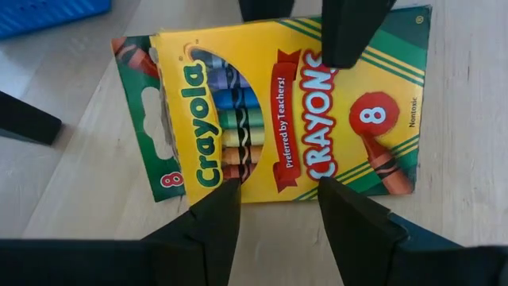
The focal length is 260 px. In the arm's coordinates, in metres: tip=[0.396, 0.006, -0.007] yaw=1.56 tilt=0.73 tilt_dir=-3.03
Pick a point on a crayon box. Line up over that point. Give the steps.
Crayon box: at (286, 111)
Going straight down, the gripper lands at: (280, 190)
Gap right in the picture ~ 0.004 m
Gap up in the picture ~ 0.021 m
Picture right, in the arm's axes = (cos(yaw), sin(yaw)) = (cos(1.56), sin(1.56)) = (0.011, 1.000)
Picture up, in the arm's axes = (-sin(yaw), cos(yaw)) = (-1.000, 0.011)
Move = gap right * picture right + gap up * picture up = 0.004 * (0.011, 1.000) + 0.021 * (-1.000, 0.011) = (-0.021, 0.004) m
Target = tip + move = (0.396, 0.006) + (-0.021, 0.004) = (0.375, 0.010) m
Distance to move = sqrt((-0.021)**2 + 0.004**2) = 0.021 m
Lined up before moving (within 0.02 m)? 0.021 >= 0.02, so no
